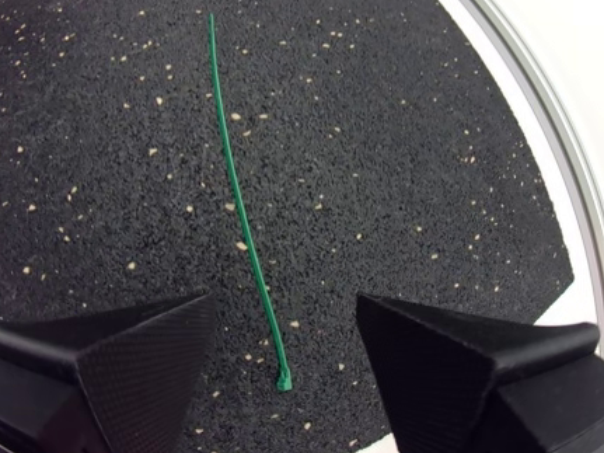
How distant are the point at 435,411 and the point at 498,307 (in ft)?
0.704

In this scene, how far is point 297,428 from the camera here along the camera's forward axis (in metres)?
0.180

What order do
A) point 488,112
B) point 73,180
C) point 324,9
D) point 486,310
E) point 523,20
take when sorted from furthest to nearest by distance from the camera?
point 523,20 → point 488,112 → point 324,9 → point 486,310 → point 73,180

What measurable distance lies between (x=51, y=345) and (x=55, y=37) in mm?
307

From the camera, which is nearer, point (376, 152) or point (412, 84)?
point (376, 152)

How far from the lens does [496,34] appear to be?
0.332m

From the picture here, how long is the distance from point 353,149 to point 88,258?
0.200 m

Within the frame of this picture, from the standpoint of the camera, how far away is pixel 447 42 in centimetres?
29.0

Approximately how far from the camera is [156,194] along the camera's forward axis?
190 millimetres

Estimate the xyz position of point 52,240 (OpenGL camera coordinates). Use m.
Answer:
(-0.167, -0.011, -0.167)

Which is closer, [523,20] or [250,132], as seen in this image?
[250,132]

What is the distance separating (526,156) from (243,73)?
11.85 inches

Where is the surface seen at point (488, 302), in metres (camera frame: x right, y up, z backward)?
(0.158, -0.065, -0.231)

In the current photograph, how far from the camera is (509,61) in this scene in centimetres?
33.2

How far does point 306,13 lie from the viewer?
9.88 inches

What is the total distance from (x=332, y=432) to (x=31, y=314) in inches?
8.70

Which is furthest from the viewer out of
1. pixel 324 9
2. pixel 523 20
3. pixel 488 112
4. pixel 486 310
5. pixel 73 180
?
pixel 523 20

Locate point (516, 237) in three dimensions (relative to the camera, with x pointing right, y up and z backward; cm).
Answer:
(20.4, -1.2, -25.3)

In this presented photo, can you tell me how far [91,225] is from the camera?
0.577 ft

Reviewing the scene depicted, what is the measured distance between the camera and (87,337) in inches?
2.10

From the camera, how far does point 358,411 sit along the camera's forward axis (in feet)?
0.625

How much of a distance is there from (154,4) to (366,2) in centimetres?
21.6

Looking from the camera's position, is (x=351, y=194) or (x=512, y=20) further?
(x=512, y=20)
